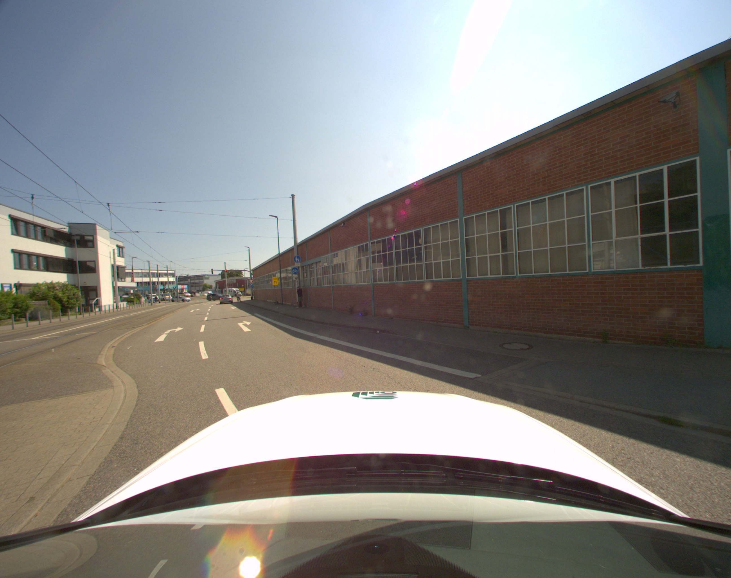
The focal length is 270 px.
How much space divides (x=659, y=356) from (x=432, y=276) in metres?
6.43

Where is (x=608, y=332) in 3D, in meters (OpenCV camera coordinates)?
(5.33, 1.00, 6.13)

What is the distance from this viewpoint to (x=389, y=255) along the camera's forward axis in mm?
13014

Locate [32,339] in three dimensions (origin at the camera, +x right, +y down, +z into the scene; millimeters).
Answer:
(-14401, 2195, 11650)

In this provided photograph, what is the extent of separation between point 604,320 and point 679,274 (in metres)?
1.50

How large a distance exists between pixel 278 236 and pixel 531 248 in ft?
85.0

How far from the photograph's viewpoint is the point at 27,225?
97.9 ft

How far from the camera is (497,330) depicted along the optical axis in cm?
807

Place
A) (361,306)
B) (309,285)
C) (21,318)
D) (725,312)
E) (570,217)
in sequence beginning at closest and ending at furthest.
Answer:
(725,312) → (570,217) → (361,306) → (309,285) → (21,318)

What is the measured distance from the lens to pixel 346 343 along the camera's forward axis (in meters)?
7.94

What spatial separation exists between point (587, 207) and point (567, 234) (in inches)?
30.4

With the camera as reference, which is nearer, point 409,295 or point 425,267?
point 425,267

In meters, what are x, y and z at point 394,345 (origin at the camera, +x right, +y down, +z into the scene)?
(0.65, 1.56, 7.43)

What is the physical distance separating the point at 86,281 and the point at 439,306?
49.4 m

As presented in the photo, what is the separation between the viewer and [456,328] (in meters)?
9.26

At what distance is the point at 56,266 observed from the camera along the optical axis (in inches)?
1427

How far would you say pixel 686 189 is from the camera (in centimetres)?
508

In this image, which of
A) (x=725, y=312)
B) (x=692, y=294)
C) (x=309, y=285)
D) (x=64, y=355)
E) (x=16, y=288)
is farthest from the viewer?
(x=16, y=288)

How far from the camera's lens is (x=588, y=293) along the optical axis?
640 centimetres

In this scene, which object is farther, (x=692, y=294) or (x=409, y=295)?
(x=409, y=295)

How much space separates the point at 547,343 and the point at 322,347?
567 centimetres

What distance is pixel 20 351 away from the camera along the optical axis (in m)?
8.94

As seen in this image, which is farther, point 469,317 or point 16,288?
point 16,288
